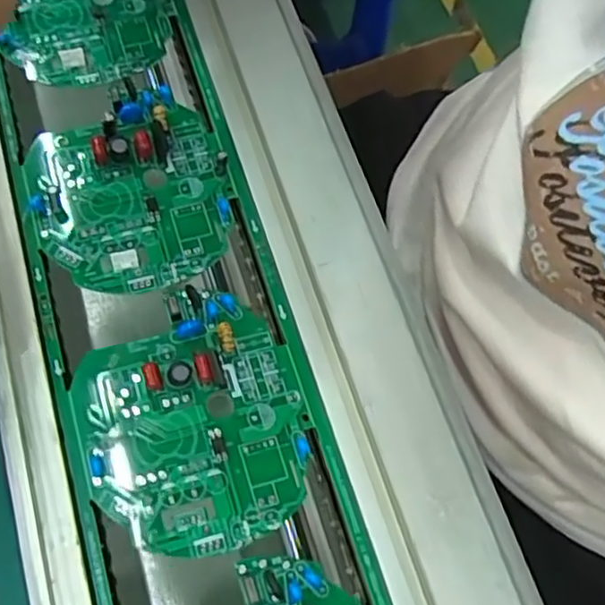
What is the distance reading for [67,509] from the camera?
0.218m

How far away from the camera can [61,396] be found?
0.238 meters

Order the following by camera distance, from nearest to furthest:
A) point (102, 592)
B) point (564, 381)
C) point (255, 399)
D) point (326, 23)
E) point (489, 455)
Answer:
point (102, 592)
point (255, 399)
point (564, 381)
point (489, 455)
point (326, 23)

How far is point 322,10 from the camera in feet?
4.443

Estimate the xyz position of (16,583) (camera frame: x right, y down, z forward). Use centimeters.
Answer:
(-9.2, 9.1, 20.2)

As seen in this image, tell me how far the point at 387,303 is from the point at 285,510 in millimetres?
87

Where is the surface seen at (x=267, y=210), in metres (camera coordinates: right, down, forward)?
(-0.015, -0.036, 0.266)

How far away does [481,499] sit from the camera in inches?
9.28

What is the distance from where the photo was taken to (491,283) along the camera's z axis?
0.320 m

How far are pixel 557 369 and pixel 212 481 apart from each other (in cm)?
15.3

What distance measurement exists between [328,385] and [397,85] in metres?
0.788

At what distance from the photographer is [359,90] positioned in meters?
0.936

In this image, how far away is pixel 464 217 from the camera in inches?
12.48

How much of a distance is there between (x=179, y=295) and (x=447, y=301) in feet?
0.481

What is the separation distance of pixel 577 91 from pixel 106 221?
19.0 centimetres

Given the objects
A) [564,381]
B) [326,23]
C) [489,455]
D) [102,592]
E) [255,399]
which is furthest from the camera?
[326,23]

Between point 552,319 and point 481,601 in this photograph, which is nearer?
point 481,601

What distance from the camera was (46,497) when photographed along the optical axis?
0.715 ft

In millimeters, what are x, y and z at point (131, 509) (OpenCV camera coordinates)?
(-60, 73, 226)

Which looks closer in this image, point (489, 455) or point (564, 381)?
point (564, 381)

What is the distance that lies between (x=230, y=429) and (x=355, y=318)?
0.064 meters

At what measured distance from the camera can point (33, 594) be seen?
204mm
